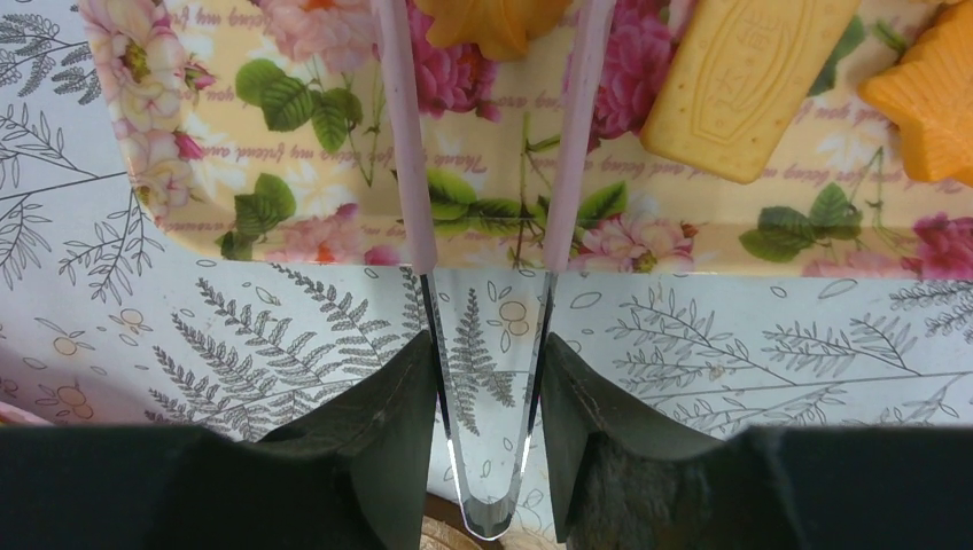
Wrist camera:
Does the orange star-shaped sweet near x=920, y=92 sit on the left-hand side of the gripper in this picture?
Nope
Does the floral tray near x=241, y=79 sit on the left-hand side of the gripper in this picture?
Yep
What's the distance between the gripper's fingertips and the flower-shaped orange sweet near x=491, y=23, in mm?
87mm
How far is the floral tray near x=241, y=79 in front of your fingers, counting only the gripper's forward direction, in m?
0.052m
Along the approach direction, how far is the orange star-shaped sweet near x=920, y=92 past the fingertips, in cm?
3.0cm
